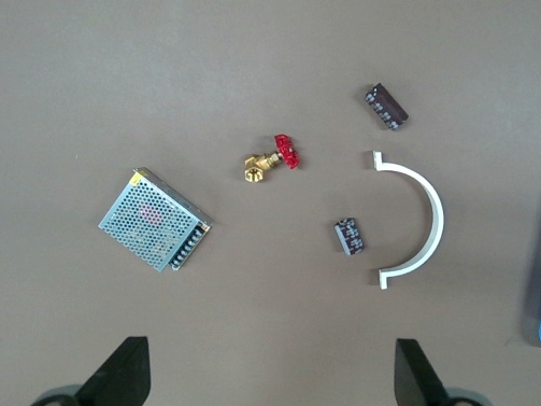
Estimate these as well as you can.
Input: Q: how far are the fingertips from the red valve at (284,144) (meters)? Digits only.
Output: 0.413
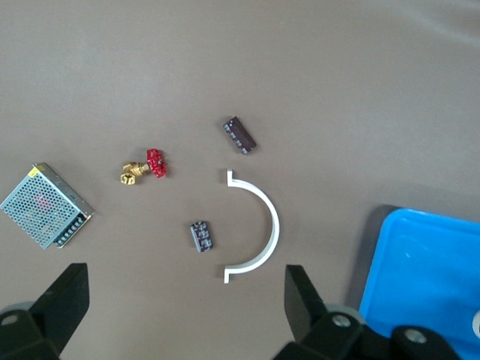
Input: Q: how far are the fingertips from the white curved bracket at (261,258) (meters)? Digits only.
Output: 0.440
